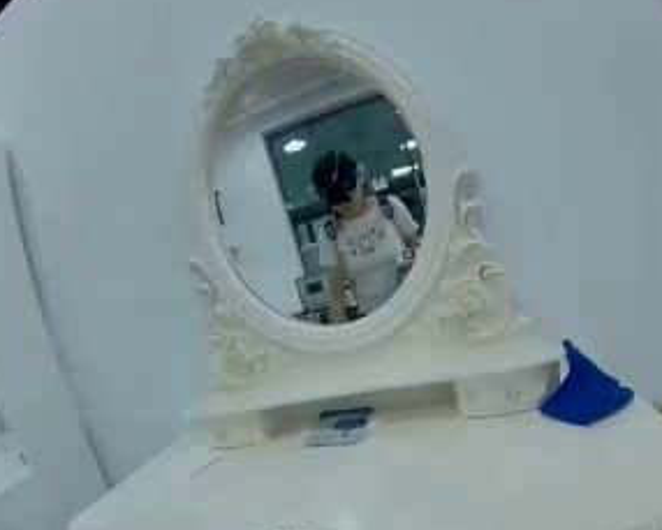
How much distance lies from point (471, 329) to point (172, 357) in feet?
2.34

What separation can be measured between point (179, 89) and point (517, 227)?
0.80m

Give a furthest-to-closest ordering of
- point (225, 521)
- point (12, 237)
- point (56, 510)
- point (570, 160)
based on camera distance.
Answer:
point (12, 237) → point (56, 510) → point (570, 160) → point (225, 521)

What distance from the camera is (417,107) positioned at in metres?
0.67

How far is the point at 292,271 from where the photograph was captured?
0.75 m

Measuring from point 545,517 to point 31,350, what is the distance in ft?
4.38

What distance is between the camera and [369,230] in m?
0.72

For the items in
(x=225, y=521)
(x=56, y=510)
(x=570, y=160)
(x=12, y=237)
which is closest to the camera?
(x=225, y=521)

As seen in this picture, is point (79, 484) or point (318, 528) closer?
point (318, 528)

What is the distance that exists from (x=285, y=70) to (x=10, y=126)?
1.08 meters

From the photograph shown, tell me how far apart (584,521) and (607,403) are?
222mm

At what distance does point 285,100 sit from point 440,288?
1.639ft

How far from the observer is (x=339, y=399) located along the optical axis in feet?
2.25

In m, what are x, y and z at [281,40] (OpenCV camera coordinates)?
(-0.091, -0.469, 0.702)

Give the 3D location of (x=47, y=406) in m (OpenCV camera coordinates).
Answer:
(-0.913, 0.405, 0.843)

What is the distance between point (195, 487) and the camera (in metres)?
0.50

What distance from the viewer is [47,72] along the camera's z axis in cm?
93.9

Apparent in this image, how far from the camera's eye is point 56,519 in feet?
2.30

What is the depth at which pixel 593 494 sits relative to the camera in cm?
28.5

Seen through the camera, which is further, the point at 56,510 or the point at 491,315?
the point at 56,510

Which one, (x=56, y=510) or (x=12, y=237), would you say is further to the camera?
(x=12, y=237)

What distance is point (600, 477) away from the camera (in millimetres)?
306

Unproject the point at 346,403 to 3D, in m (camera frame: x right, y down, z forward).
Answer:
(0.036, 0.285, 0.686)
